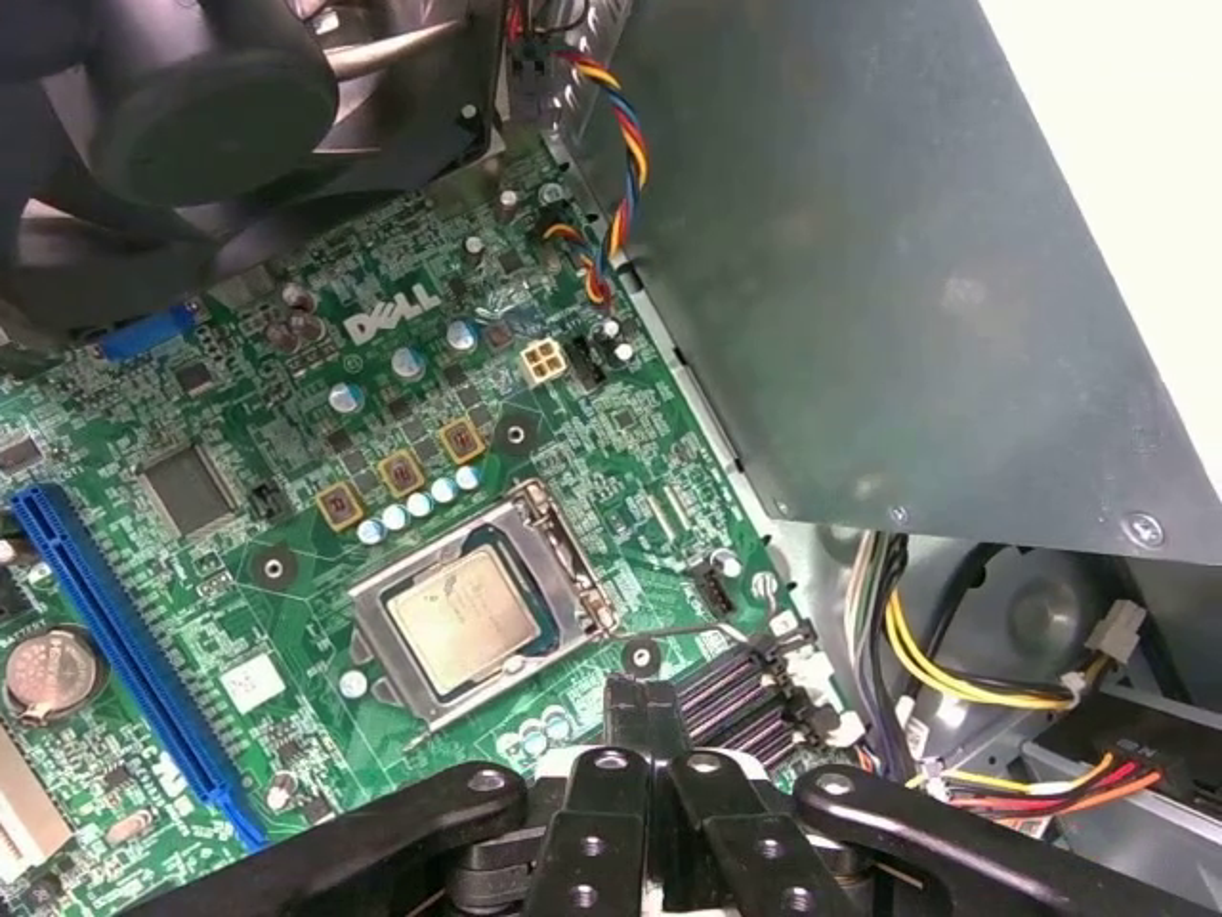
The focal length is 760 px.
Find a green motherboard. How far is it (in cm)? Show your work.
Pixel: (222, 459)
Opposite edges: (154, 637), (664, 363)
Size in pixels = √((664 − 154)² + (637 − 363)²) = 579 px
Real size ≈ 16.0 cm
Distance = focal length × real size / size in pixels = 760 × 16.0 / 579 = 21.0 cm
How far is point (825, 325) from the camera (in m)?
0.157
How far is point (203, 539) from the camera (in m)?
0.201
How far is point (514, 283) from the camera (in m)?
0.219
